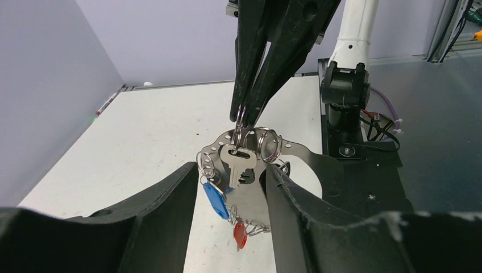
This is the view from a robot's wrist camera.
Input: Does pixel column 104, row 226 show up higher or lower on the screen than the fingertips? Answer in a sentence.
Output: In the photo, pixel column 104, row 226 appears lower than the fingertips.
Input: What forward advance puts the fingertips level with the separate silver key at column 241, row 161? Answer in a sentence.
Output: Counting only the direction the gripper points, the separate silver key at column 241, row 161 is ahead of the jaw tips by 0.009 m.
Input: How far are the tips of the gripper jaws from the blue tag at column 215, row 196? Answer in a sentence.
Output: The blue tag at column 215, row 196 sits 0.037 m from the gripper's fingertips.
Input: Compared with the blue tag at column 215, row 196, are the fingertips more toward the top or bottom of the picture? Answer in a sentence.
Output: The fingertips are nearer the top of the picture than the blue tag at column 215, row 196.
